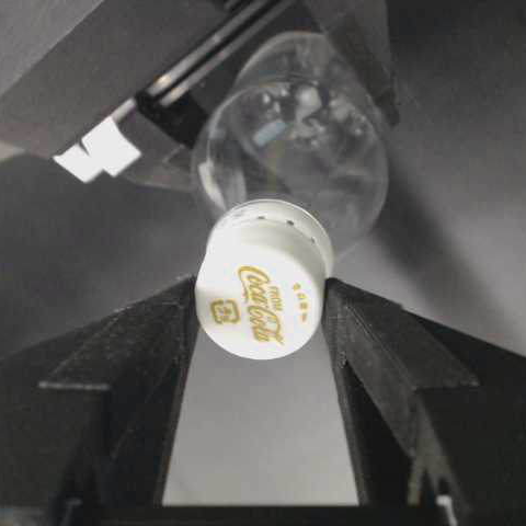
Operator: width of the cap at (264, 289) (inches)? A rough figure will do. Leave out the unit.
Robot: 1
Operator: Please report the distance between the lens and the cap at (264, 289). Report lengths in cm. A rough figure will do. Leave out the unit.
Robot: 16
